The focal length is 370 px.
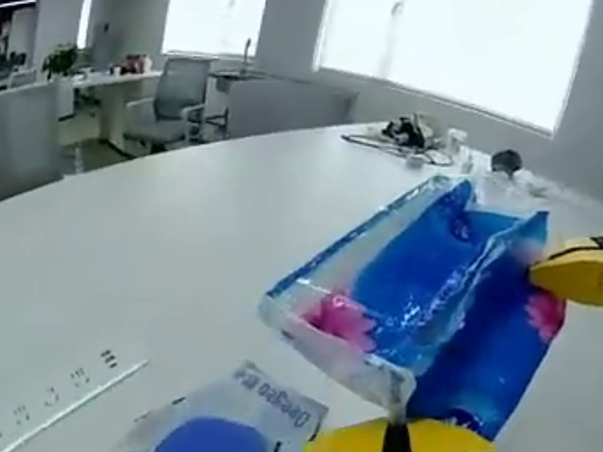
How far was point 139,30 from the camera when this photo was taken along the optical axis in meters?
4.159

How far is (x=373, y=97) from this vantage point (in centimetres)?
232.6

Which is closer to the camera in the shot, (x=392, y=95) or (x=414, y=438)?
(x=414, y=438)

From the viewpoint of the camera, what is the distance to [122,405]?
295 millimetres

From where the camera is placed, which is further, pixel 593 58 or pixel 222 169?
pixel 593 58

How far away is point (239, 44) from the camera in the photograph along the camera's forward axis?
122.54 inches

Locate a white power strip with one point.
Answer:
[43, 408]

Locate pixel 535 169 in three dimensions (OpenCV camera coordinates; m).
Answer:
(1.272, -0.341, 1.748)

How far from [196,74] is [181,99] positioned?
21.6cm

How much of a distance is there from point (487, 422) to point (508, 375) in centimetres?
2.3

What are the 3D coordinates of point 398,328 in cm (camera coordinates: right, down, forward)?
(3.2, 3.5, 11.9)

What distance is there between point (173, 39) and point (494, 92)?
3.545 metres

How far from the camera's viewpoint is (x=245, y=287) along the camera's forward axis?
18.84 inches

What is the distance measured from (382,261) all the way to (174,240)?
0.486 m

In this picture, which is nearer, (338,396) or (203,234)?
(338,396)

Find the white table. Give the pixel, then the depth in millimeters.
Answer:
[106,277], 463 millimeters

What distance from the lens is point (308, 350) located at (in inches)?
4.94

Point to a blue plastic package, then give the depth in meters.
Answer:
(414,294), 0.130 meters

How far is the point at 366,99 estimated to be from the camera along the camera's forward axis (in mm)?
2364

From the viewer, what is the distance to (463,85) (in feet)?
6.360
